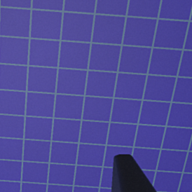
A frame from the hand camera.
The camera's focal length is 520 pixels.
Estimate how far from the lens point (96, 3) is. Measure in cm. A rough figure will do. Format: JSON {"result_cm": 20}
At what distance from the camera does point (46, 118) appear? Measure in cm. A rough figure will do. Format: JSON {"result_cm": 23}
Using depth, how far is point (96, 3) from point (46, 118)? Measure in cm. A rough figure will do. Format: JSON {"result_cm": 6}
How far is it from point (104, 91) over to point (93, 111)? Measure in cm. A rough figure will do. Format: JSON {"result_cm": 1}
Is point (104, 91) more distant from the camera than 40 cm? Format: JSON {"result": false}
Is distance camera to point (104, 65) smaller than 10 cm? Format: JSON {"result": false}
